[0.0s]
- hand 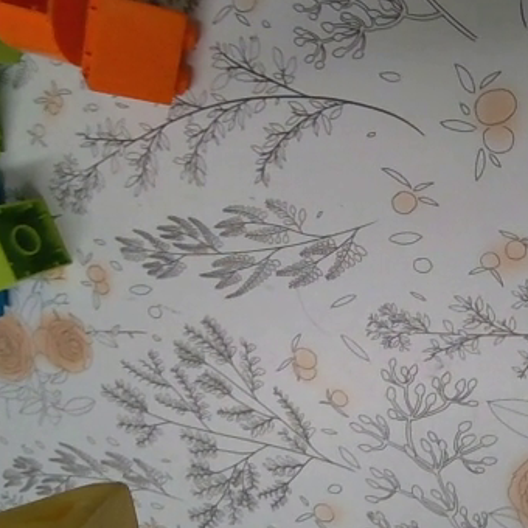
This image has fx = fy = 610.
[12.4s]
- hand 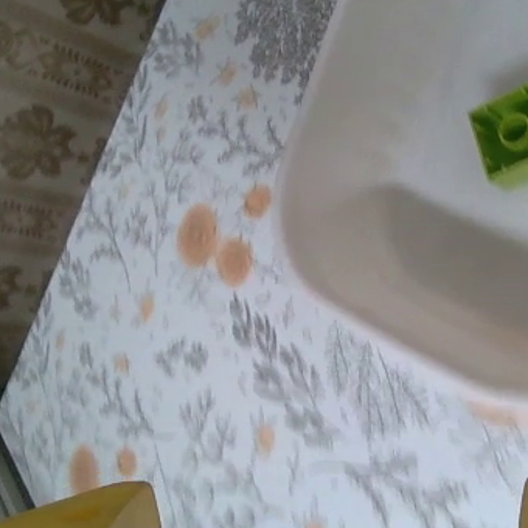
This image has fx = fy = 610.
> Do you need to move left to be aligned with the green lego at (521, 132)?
No
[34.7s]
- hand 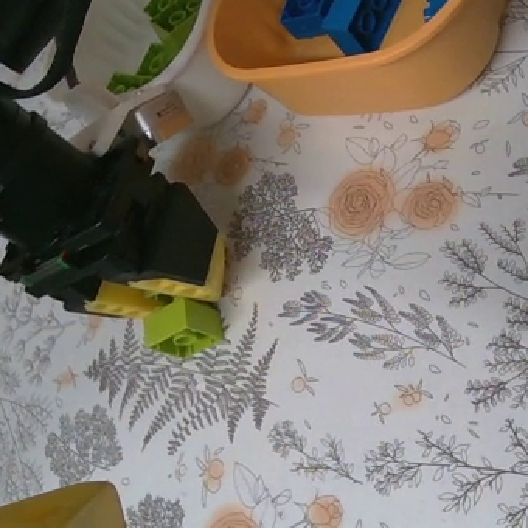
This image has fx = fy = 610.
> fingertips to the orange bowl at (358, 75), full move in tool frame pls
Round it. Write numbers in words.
Right: one centimetre; up: four centimetres; forward: twenty-three centimetres
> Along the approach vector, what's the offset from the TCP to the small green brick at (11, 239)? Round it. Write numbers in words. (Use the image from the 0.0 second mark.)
Sixteen centimetres
